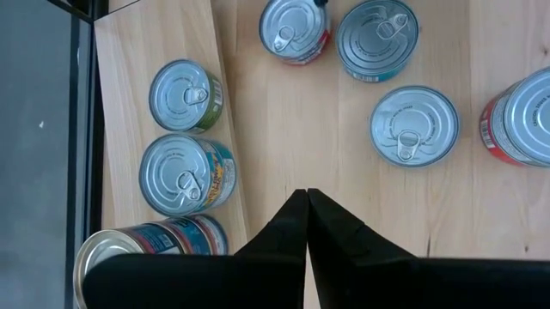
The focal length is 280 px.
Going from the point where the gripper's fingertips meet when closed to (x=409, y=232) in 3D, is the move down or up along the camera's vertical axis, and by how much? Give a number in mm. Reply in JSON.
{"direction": "down", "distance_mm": 66}

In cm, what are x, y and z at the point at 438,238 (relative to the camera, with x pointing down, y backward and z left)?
(8.9, -30.2, -17.6)

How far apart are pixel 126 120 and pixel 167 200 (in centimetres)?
17.1

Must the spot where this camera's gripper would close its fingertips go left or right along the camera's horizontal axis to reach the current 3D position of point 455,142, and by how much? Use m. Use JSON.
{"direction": "right", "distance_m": 0.168}

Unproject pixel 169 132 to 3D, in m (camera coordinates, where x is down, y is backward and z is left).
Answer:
(-0.032, -0.364, 0.141)

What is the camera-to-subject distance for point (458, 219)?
0.974 ft

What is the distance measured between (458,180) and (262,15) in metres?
0.282

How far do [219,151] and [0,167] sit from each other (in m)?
0.833

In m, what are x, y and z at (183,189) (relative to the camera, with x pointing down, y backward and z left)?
(0.032, -0.279, 0.094)

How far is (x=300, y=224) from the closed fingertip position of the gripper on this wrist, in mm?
33

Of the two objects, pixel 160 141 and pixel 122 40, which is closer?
pixel 160 141

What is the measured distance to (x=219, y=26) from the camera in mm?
398

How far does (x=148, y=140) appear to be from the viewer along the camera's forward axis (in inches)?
14.67

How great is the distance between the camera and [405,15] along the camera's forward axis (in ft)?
0.960

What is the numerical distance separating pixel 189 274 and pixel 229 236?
30.9cm

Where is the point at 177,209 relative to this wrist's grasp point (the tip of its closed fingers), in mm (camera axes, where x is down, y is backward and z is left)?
(34, -170, 111)

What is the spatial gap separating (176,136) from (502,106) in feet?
1.008

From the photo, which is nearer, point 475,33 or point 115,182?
point 475,33

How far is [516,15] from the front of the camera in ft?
0.948

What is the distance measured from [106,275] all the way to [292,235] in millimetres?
43

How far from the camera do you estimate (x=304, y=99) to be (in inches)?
13.96

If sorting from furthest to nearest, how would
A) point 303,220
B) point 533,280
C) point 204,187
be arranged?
point 204,187
point 303,220
point 533,280

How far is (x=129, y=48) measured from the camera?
392 mm

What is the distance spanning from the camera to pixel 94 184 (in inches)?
17.06

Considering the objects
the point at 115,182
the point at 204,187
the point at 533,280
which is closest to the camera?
the point at 533,280

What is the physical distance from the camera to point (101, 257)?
0.227 metres
